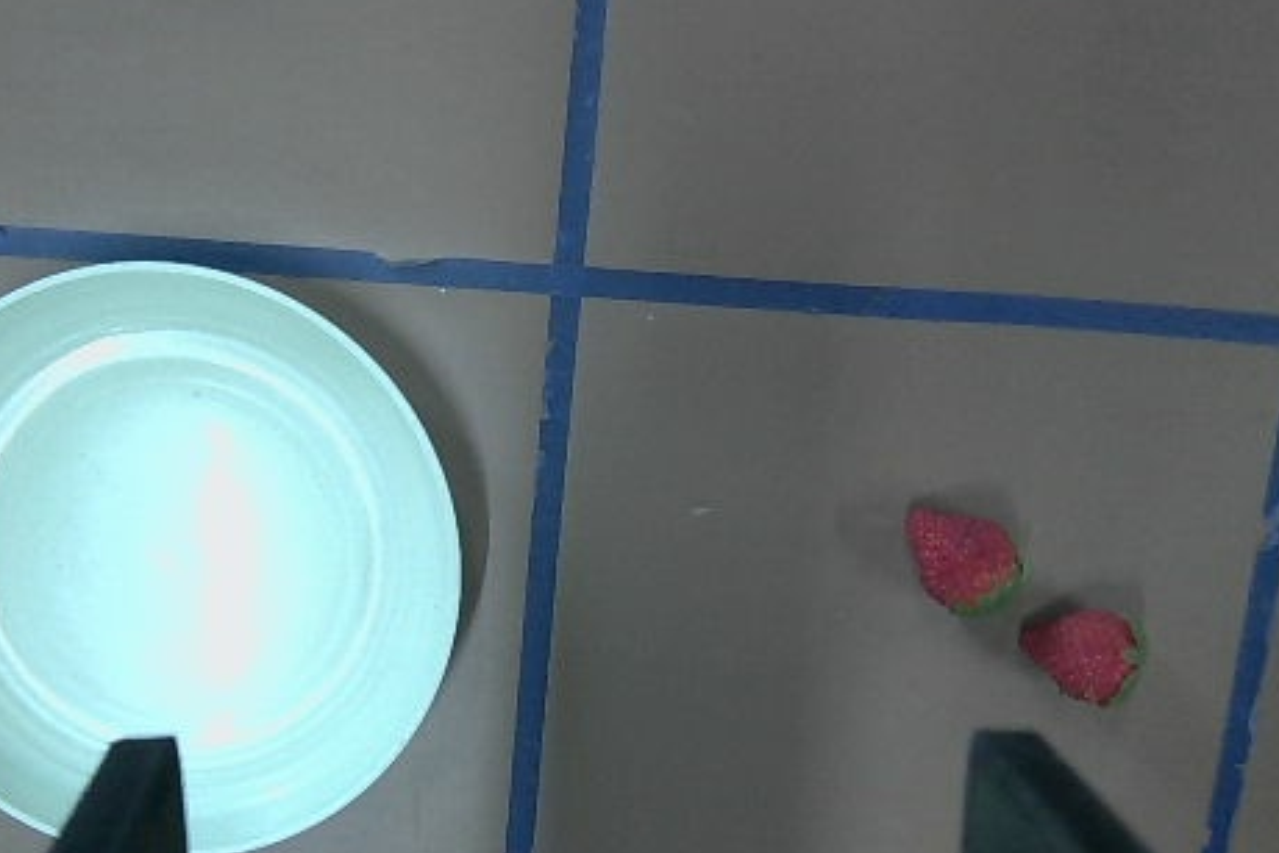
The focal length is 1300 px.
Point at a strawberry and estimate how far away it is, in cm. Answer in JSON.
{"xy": [966, 557], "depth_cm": 40.6}
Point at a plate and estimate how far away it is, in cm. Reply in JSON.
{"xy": [157, 515], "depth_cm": 43.5}
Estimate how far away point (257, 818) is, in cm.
43.4
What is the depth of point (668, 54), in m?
0.409
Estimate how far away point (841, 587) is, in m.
0.435
